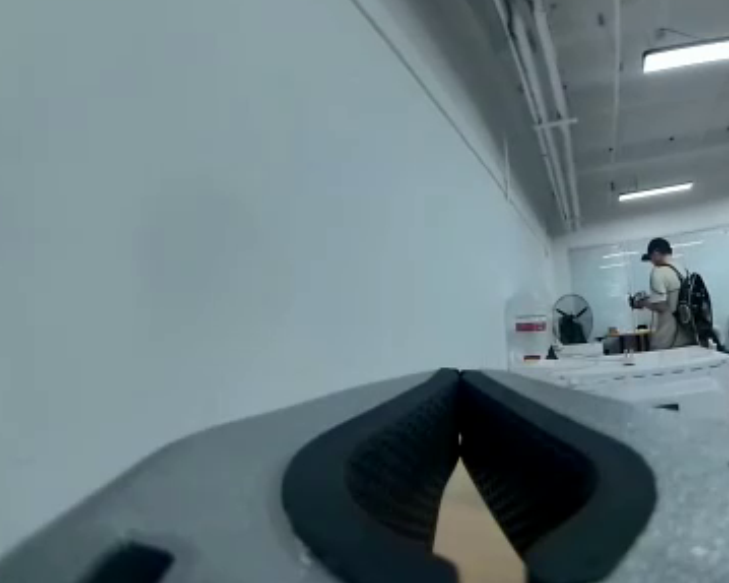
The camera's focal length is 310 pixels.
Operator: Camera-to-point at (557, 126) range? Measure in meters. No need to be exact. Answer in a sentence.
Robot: Relative to the camera, the point at (557, 126) sits at a depth of 2.10 m.
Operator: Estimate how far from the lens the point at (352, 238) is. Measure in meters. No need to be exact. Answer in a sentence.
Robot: The distance between the camera and the point at (352, 238) comes out to 0.79 m.
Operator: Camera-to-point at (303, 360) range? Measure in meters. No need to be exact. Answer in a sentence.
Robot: The distance from the camera to the point at (303, 360) is 0.66 m.
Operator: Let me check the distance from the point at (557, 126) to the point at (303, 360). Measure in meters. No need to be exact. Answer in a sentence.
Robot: The distance from the point at (557, 126) to the point at (303, 360) is 2.81 m.
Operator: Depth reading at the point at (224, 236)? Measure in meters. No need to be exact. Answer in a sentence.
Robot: From where the picture was taken, the point at (224, 236) is about 0.53 m away.
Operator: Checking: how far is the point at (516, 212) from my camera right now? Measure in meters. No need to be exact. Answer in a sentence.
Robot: The camera sees the point at (516, 212) at a depth of 2.54 m.
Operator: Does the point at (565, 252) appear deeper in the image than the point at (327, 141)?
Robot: Yes
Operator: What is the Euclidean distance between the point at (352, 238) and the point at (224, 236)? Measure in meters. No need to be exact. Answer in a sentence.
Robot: The distance from the point at (352, 238) to the point at (224, 236) is 0.34 m.
